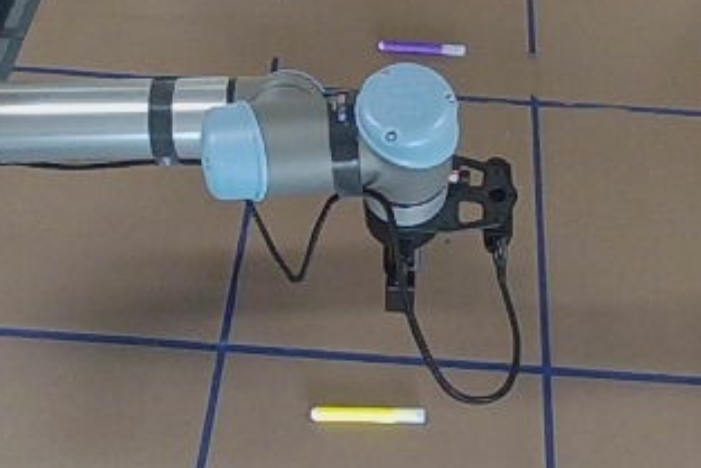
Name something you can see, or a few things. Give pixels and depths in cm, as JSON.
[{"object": "yellow highlighter pen", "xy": [386, 415], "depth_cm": 97.0}]
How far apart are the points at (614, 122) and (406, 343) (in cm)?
46.2
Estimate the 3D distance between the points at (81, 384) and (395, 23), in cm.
69.5
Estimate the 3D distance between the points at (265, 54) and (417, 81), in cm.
72.7
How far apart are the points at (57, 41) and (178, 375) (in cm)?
58.9
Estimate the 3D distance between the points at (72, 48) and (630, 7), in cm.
89.6
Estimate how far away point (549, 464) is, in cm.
94.8
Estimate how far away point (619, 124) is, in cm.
122.2
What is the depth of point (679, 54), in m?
1.300
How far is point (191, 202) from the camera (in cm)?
114.1
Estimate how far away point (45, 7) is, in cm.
134.6
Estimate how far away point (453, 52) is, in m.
1.292
